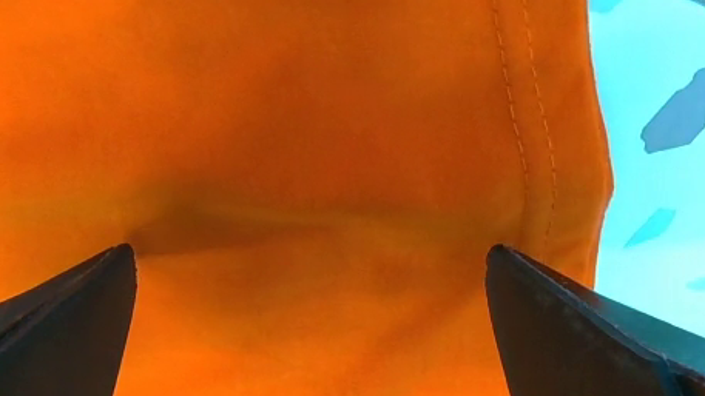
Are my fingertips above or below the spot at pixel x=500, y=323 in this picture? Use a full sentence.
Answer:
In the picture, the fingertips are above the spot at pixel x=500, y=323.
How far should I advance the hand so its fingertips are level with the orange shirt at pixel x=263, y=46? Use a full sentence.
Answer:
Looking down the gripper's axis, the fingertips are behind the orange shirt at pixel x=263, y=46 by 2.3 centimeters.
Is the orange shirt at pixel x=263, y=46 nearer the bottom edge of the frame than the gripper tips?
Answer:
No.
